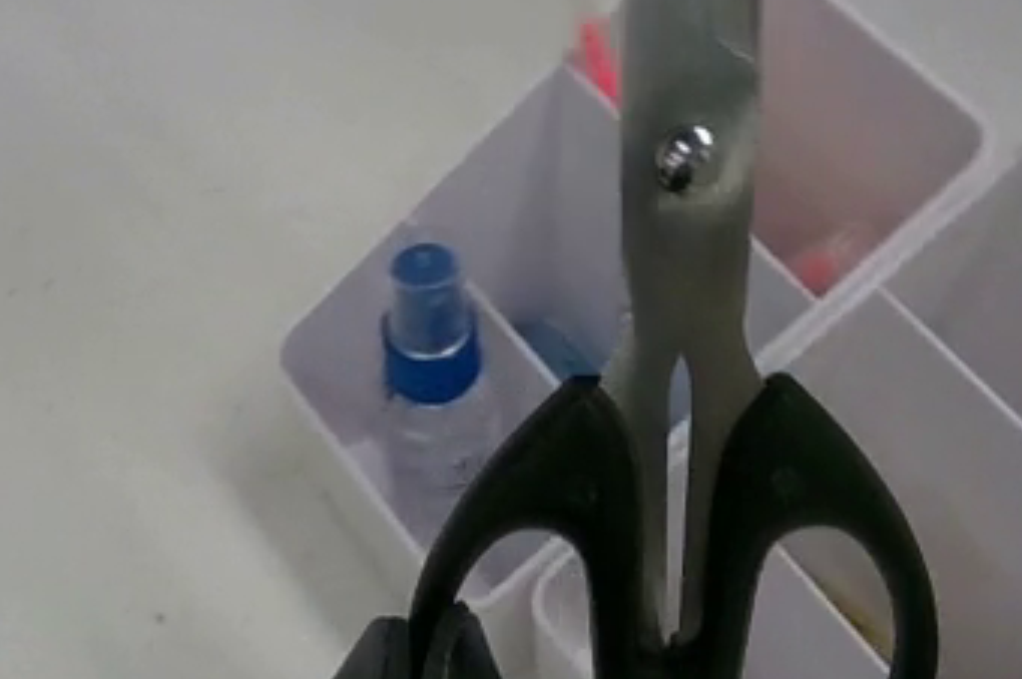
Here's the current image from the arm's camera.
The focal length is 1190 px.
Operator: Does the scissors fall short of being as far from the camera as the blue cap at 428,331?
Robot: yes
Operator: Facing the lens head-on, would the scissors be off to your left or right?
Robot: left
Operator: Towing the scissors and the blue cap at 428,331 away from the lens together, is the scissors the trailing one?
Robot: yes
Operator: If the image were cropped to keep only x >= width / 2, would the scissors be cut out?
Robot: no
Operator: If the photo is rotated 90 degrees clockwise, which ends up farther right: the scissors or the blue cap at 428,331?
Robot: the blue cap
